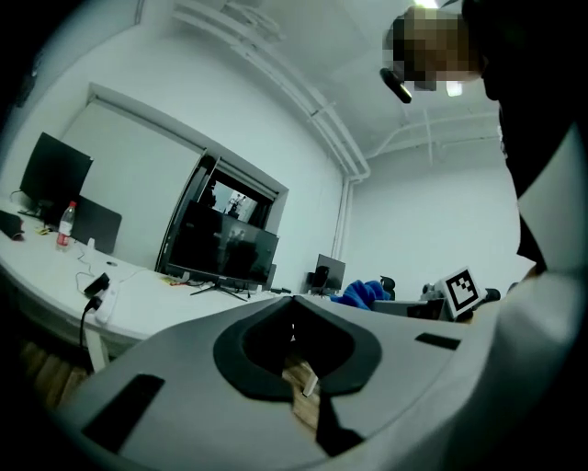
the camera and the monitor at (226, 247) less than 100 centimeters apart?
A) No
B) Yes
B) Yes
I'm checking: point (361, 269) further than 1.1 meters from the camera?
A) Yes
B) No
A) Yes
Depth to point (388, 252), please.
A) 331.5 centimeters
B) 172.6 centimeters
B) 172.6 centimeters
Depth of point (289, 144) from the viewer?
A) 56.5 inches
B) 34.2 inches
A) 56.5 inches
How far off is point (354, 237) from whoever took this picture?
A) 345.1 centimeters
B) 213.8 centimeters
B) 213.8 centimeters
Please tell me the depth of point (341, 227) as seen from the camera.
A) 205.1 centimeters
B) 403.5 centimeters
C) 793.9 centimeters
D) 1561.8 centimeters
A) 205.1 centimeters
